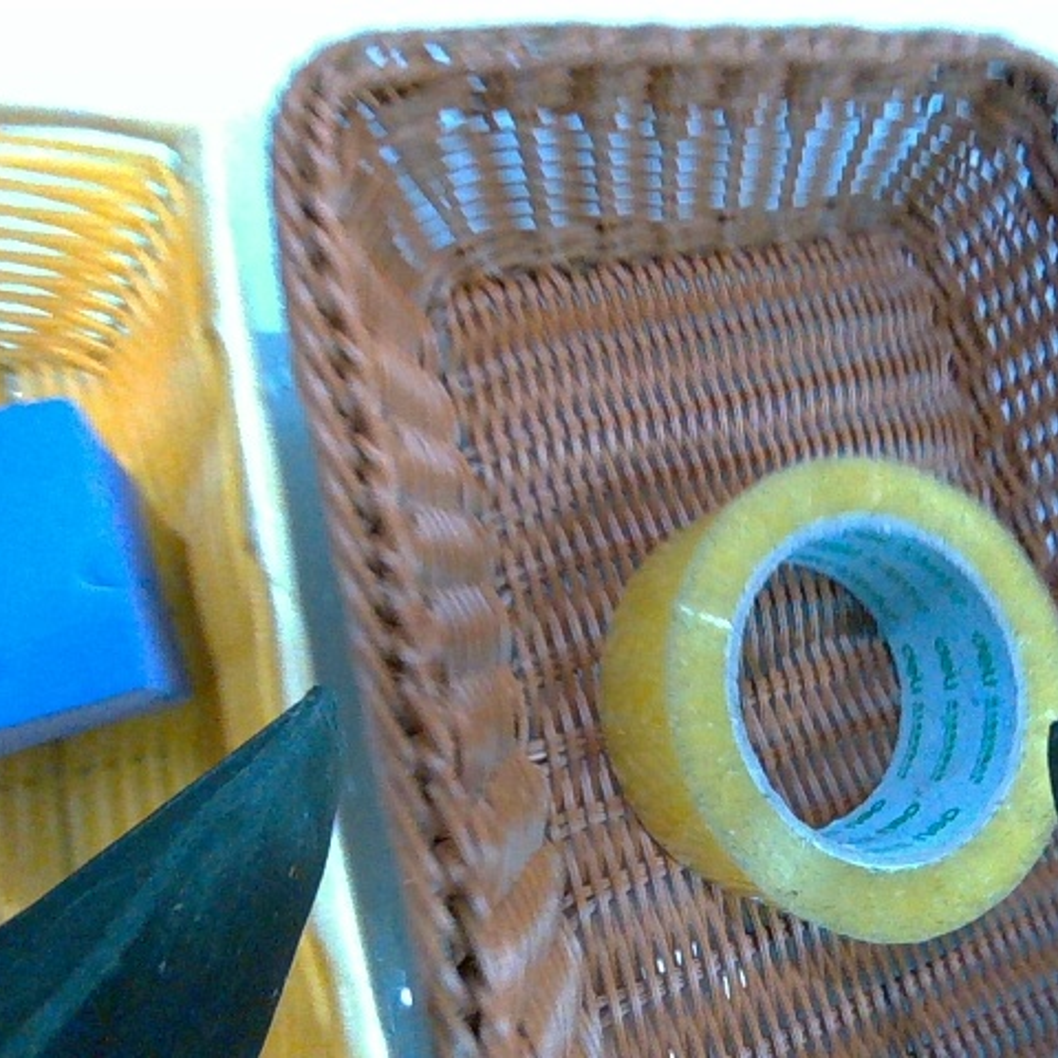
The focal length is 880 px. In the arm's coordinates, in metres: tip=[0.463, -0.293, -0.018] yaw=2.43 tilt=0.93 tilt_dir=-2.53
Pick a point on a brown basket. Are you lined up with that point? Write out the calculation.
Brown basket: pixel (474, 329)
Going straight down, the gripper lands at: (499, 790)
Offset right in the image ≈ -0.009 m
Offset up in the image ≈ 0.128 m
Image right, in the arm's axes = (cos(yaw), sin(yaw)) = (cos(2.43), sin(2.43)) = (-0.757, 0.653)
Image up, in the arm's axes = (-sin(yaw), cos(yaw)) = (-0.653, -0.757)
Move = offset right × image right + offset up × image up = -0.009 × (-0.757, 0.653) + 0.128 × (-0.653, -0.757) = (-0.077, -0.103) m
Target = tip + move = (0.463, -0.293) + (-0.077, -0.103) = (0.386, -0.396) m
Length of the move = √((-0.077)² + (-0.103)²) = 0.129 m
Lined up (within 0.02 m)? 0.129 ≥ 0.02, so no
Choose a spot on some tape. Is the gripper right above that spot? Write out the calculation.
Tape: pixel (843, 706)
Going straight down, the gripper lands at: (499, 790)
Offset right in the image ≈ 0.107 m
Offset up in the image ≈ 0.030 m
Image right, in the arm's axes = (cos(yaw), sin(yaw)) = (cos(2.43), sin(2.43)) = (-0.757, 0.653)
Image up, in the arm's axes = (-sin(yaw), cos(yaw)) = (-0.653, -0.757)
Move = offset right × image right + offset up × image up = 0.107 × (-0.757, 0.653) + 0.030 × (-0.653, -0.757) = (-0.101, 0.047) m
Target = tip + move = (0.463, -0.293) + (-0.101, 0.047) = (0.362, -0.246) m
Length of the move = √((-0.101)² + 0.047²) = 0.111 m
Lined up (within 0.02 m)? 0.111 ≥ 0.02, so no
